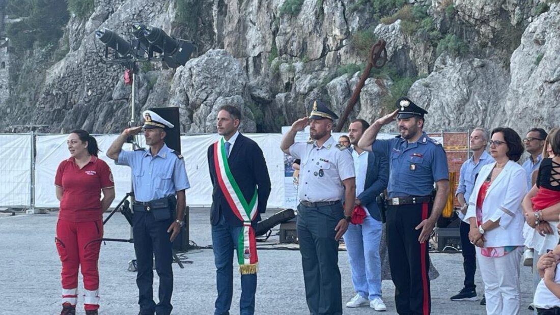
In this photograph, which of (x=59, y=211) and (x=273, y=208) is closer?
(x=59, y=211)

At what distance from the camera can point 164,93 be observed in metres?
32.3

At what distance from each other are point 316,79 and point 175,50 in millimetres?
14837

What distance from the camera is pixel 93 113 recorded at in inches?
1479

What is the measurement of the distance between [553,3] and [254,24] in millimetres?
14294

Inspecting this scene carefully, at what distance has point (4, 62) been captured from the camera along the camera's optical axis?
5681cm

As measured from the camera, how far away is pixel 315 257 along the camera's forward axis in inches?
262

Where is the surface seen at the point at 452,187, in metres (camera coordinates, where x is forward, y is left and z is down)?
(11.68, -2.71, 0.47)

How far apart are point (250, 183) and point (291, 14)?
72.9 feet

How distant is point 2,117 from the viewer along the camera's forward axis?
51594mm

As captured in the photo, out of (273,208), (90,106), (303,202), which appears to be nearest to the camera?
(303,202)

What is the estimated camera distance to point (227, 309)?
22.4 ft

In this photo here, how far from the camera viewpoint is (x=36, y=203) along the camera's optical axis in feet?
62.3

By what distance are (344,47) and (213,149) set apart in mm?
20303

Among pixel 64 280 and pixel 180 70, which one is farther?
pixel 180 70

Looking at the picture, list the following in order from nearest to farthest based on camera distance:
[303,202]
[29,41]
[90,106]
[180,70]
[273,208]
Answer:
[303,202] < [273,208] < [180,70] < [90,106] < [29,41]

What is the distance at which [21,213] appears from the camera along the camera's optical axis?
19031mm

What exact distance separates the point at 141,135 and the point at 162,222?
9330 mm

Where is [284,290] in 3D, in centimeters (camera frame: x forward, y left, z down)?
(869, -5, 155)

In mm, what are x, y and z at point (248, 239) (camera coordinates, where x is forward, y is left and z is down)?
(6836, 292, 752)

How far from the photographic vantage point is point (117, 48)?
464 inches

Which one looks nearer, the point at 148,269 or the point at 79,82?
the point at 148,269

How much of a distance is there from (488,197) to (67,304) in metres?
3.99
